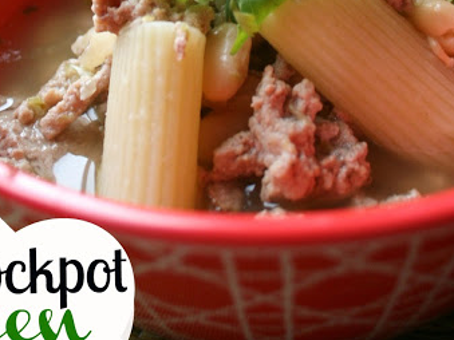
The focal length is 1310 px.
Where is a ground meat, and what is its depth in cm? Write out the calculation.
Pixel: (292, 146)
Opposite edges: (235, 134), (367, 162)
Size in the image = sqrt((367 - 235)^2 + (162 - 134)^2) = 135 px
Real size: about 2.3 cm
Depth = focal length * real size / size in the image = 1310 * 2.3 / 135 = 22.3 cm
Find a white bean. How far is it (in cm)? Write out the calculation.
Pixel: (224, 63)
Opposite edges: (220, 101), (228, 22)
Size in the image = sqrt((228 - 220)^2 + (101 - 22)^2) = 79 px
Real size: about 1.4 cm
Depth = focal length * real size / size in the image = 1310 * 1.4 / 79 = 23.2 cm
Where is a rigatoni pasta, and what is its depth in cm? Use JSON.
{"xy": [390, 78], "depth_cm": 23.3}
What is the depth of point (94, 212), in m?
0.191
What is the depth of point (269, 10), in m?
0.227
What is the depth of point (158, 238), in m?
0.188
